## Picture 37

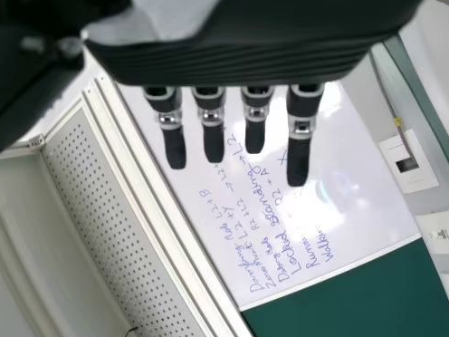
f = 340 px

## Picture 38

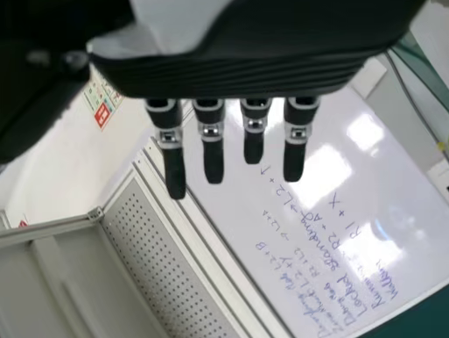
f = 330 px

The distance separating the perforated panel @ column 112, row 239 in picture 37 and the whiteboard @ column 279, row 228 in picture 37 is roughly 20 in.
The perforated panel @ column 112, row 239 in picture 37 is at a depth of 38 in.
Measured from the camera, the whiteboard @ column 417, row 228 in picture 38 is 23 in away.
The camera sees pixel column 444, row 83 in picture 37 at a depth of 12 in.
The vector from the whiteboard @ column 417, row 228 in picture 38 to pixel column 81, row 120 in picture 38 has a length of 43 in.
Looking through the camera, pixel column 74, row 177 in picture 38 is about 46 in away.
